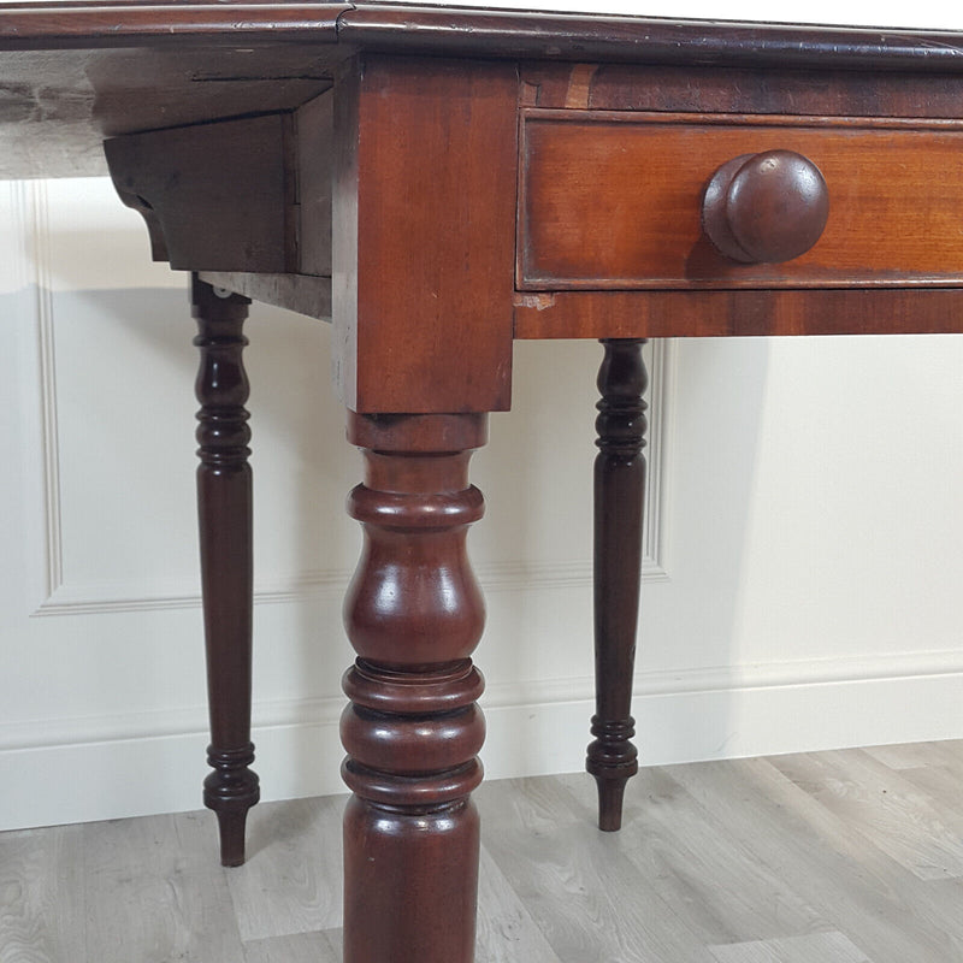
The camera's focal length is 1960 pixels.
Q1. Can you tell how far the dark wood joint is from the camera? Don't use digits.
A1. One hundred twenty-three centimetres.

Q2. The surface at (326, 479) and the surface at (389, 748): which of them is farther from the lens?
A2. The surface at (326, 479).

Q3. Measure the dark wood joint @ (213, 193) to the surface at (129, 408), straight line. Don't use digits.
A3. Fifty-four centimetres.

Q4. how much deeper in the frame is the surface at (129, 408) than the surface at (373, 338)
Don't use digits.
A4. Seventy-eight centimetres.

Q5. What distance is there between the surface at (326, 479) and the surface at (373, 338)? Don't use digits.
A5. Eighty-five centimetres.

